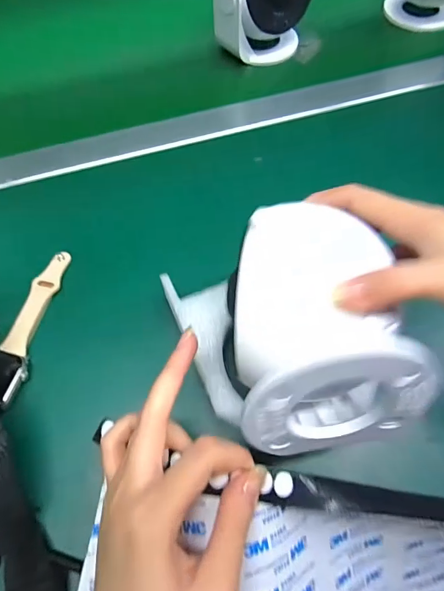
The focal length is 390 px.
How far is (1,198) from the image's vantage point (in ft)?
1.187

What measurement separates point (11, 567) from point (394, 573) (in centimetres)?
22.5

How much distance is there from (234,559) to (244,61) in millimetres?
447

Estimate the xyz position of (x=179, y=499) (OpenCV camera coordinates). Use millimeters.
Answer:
(-18, 85, 171)

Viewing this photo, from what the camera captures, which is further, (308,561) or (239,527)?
(308,561)

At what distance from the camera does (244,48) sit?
1.327 ft

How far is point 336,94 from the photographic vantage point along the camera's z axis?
50.4 cm

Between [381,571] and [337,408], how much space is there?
107 mm

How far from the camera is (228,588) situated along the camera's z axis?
171 millimetres

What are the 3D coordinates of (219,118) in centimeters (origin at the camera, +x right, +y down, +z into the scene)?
(-0.3, -21.6, 44.8)

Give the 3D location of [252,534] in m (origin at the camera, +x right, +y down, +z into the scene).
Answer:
(0.014, 0.113, 0.197)

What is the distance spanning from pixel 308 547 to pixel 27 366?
0.701 ft

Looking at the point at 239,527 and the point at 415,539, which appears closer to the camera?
the point at 239,527

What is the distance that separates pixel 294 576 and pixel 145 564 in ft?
0.295

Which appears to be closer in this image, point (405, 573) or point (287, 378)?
point (287, 378)

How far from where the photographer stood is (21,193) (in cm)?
37.2

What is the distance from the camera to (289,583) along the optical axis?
0.687 ft

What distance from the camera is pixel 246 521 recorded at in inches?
7.21

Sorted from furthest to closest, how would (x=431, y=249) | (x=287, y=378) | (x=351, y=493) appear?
(x=351, y=493)
(x=431, y=249)
(x=287, y=378)

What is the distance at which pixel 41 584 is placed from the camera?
23.6cm

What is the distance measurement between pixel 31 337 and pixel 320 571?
0.240 metres

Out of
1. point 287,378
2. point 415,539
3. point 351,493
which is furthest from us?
point 415,539

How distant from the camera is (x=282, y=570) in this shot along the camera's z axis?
0.206 meters
